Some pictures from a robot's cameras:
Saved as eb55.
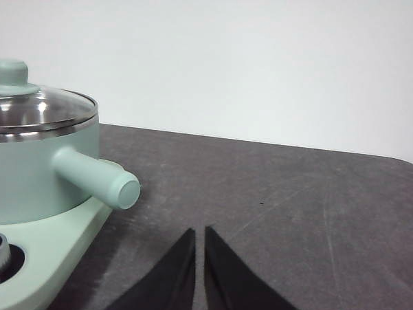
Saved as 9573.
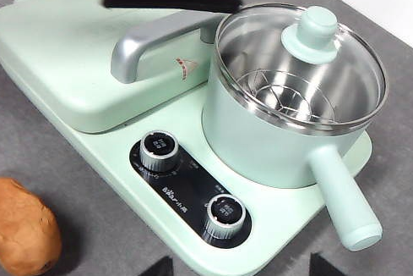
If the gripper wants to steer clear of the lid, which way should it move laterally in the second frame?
left
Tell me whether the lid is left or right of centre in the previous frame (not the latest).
left
